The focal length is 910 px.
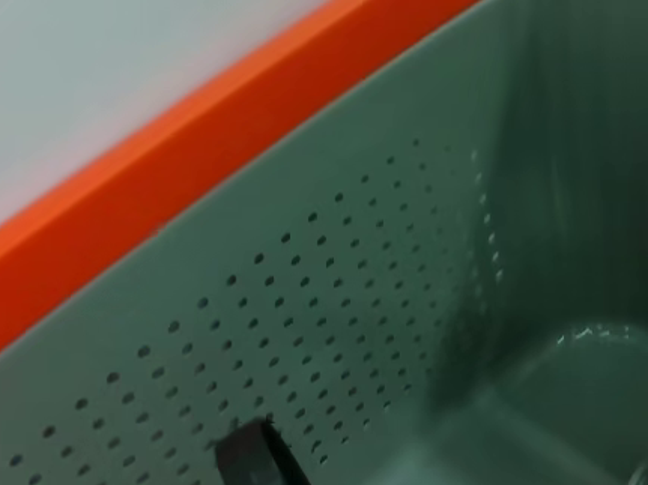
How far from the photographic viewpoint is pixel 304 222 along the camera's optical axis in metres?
0.28

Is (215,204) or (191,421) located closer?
(215,204)

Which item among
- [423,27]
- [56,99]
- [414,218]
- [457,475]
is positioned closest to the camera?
[56,99]

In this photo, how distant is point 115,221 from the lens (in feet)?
0.77

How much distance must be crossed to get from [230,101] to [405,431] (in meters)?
0.18

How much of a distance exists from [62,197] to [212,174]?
40 mm

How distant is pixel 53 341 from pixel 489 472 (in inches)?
7.53

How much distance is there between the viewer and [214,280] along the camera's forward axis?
0.26m

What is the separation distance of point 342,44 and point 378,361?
5.04 inches

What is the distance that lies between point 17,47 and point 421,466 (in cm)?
23.2

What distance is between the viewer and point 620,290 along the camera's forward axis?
36.9 cm

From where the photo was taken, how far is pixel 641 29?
0.27 metres

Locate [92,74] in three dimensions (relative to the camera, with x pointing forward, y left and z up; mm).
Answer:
(234, 59, 43)

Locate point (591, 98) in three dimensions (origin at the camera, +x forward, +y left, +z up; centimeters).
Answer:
(30.8, -9.1, 4.9)

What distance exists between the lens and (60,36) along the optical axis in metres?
0.23

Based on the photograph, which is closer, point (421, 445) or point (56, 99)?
point (56, 99)

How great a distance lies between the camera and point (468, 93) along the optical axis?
29.5cm

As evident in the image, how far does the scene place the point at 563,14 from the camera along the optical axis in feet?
0.94

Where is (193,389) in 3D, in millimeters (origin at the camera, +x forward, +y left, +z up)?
(280, 39, -44)

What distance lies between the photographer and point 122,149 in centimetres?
23.7

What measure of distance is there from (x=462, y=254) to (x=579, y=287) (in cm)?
6.7

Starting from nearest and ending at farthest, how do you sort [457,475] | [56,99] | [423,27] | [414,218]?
[56,99] < [423,27] < [414,218] < [457,475]

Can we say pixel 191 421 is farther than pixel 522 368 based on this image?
No
